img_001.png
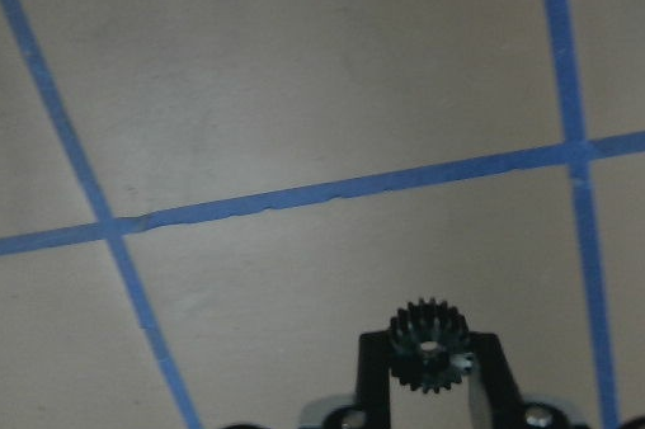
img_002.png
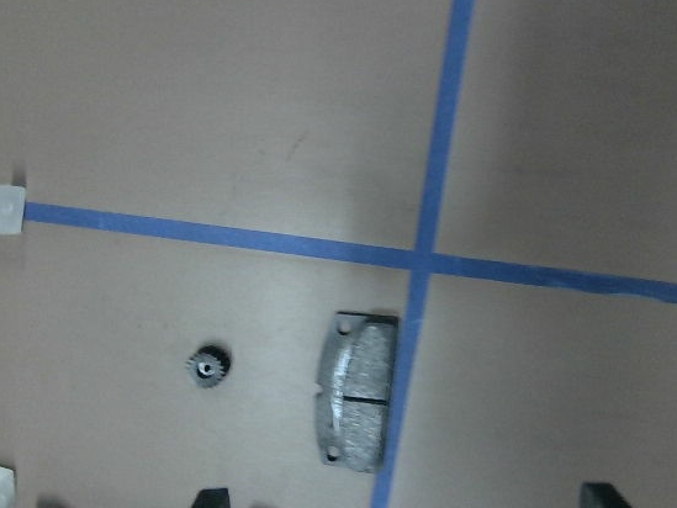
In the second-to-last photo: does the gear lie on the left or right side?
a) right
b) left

a)

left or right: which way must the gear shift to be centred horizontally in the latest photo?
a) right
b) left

a)

